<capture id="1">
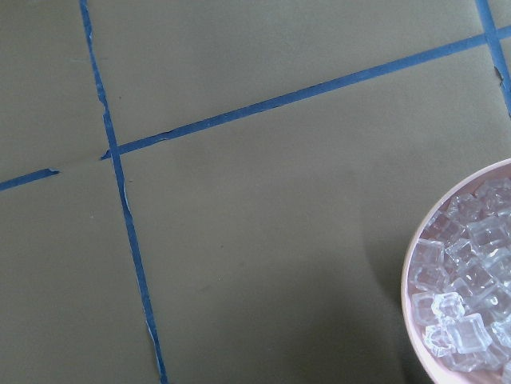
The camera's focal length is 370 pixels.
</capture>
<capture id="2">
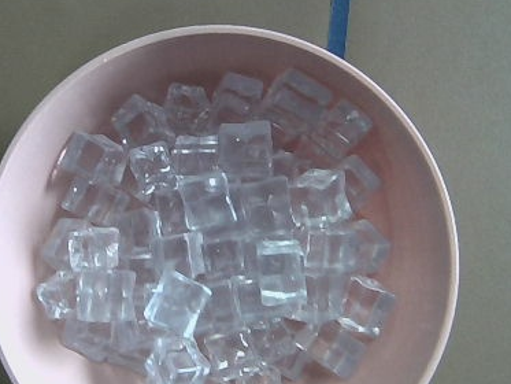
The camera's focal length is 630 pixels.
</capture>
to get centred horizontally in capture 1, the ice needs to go left.
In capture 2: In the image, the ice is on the left.
